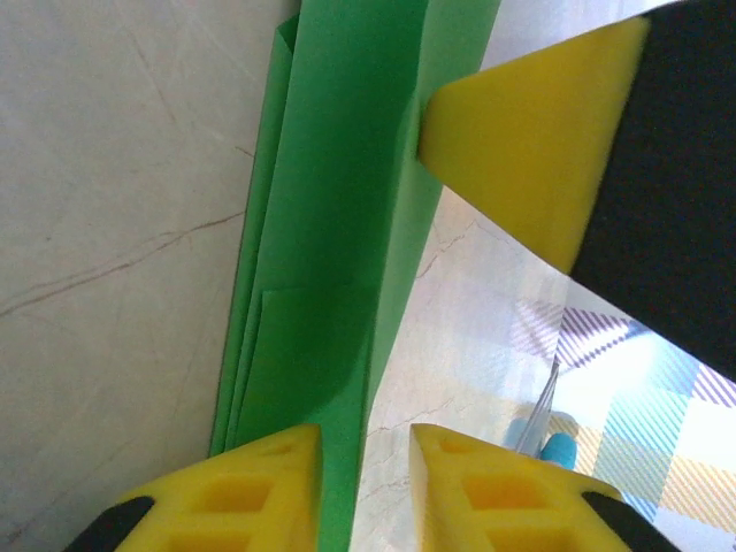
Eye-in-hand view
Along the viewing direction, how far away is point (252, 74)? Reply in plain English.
That's 7.5 centimeters.
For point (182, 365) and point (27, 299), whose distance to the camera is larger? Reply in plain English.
That's point (182, 365).
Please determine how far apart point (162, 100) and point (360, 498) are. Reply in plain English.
Around 13.3 centimeters, point to point.
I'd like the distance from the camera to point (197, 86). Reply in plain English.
The camera is 6.6 centimeters from point (197, 86).
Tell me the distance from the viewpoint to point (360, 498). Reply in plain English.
It's 14.8 centimeters away.
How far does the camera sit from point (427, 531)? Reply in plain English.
I'd say 7.9 centimeters.
